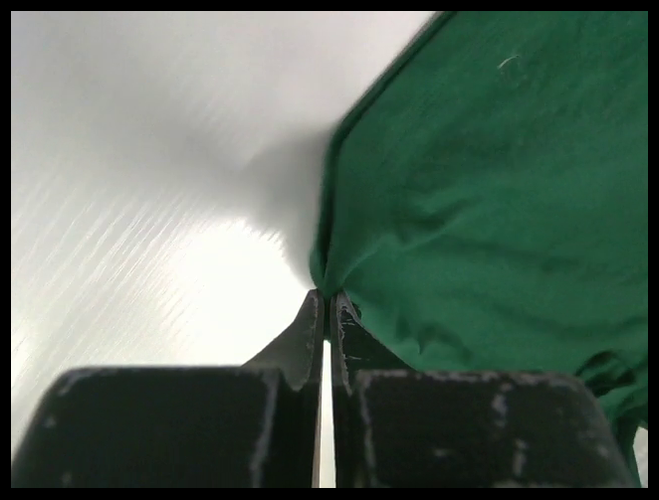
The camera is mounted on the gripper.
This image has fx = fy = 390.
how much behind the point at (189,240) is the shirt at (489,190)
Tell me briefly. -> 3 cm more distance.
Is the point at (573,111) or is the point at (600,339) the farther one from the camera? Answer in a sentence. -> That's the point at (600,339).
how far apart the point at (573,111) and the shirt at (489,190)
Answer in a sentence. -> The distance is about 6 cm.
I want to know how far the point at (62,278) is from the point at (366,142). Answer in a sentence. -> I'd say 14 cm.
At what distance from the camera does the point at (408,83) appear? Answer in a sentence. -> The camera is 18 cm from the point at (408,83).
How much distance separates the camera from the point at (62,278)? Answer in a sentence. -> It's 16 cm away.
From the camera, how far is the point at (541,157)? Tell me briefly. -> 20 cm, roughly.
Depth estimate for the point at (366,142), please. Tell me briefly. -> Depth: 18 cm.
